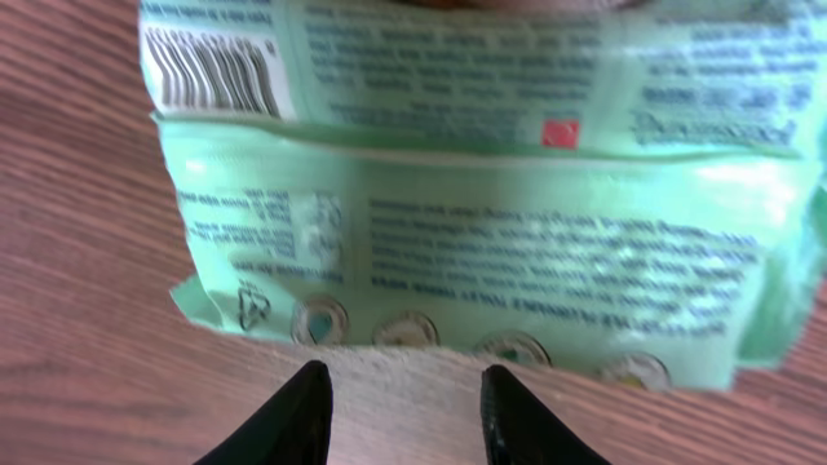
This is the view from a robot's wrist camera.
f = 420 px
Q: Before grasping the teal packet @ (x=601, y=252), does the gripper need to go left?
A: No
